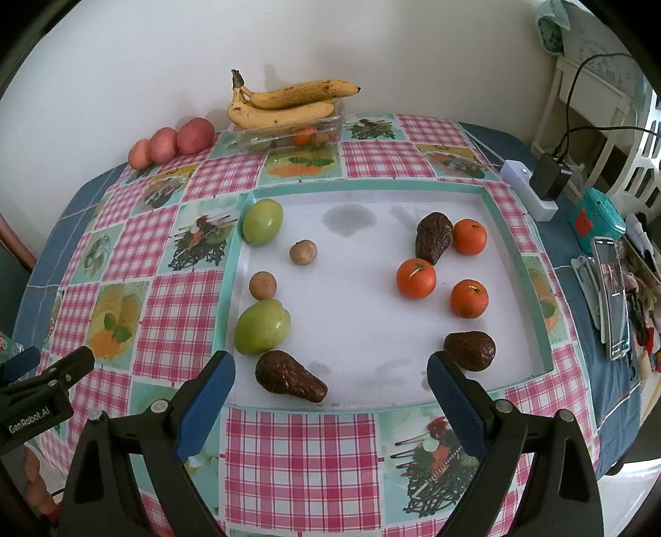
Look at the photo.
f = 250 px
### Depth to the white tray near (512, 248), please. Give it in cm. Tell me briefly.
22.1 centimeters from the camera.

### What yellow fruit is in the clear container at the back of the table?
bananas

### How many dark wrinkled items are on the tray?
three

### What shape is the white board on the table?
rectangular with rounded corners

